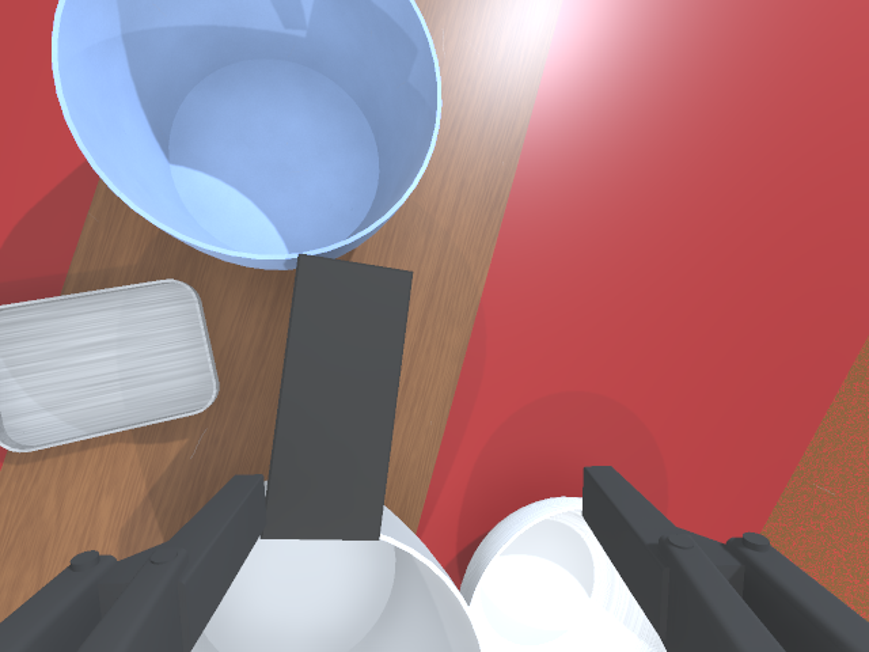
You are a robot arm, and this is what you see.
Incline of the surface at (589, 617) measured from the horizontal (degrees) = 35
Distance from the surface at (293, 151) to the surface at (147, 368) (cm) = 15.0
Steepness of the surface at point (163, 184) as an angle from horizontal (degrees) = 76
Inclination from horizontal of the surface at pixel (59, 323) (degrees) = 0
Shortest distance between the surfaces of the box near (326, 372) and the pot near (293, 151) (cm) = 0.4
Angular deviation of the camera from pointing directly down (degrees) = 15
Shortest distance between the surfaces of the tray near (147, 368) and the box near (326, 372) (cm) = 3.9
